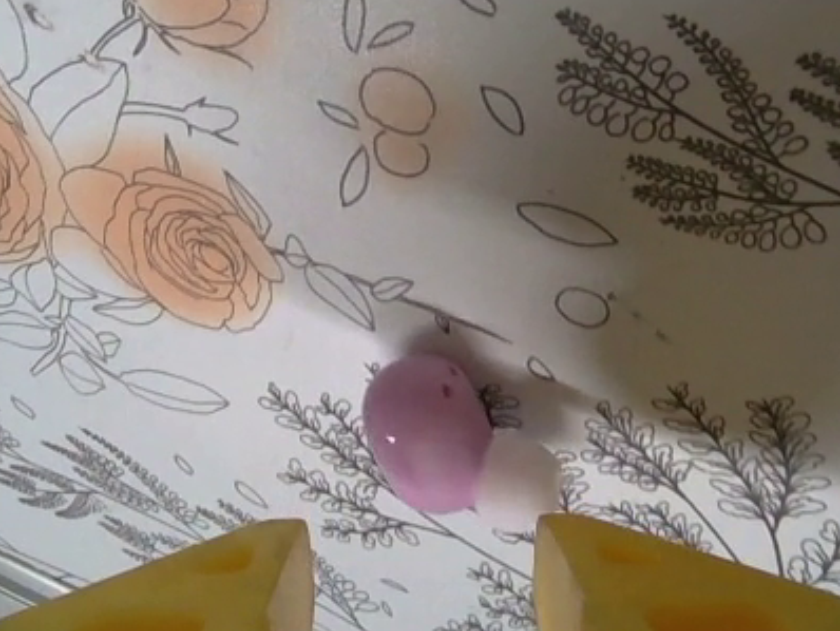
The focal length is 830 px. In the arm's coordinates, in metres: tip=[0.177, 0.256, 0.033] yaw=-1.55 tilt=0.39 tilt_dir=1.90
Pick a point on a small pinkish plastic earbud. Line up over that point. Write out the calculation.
Small pinkish plastic earbud: pixel (442, 456)
Spot straight below the gripper: (452, 487)
Gap right in the picture ≈ -0.002 m
Gap up in the picture ≈ 0.005 m
Picture right, in the arm's axes = (cos(yaw), sin(yaw)) = (cos(-1.55), sin(-1.55)) = (0.021, -1.000)
Picture up, in the arm's axes = (-sin(yaw), cos(yaw)) = (1.000, 0.021)
Move = gap right × picture right + gap up × picture up = -0.002 × (0.021, -1.000) + 0.005 × (1.000, 0.021) = (0.005, 0.002) m
New position = tip + move = (0.177, 0.256) + (0.005, 0.002) = (0.182, 0.258) m
Length of the move = √(0.005² + 0.002²) = 0.005 m
Already lined up (within 0.02 m)? 0.005 < 0.02, so yes
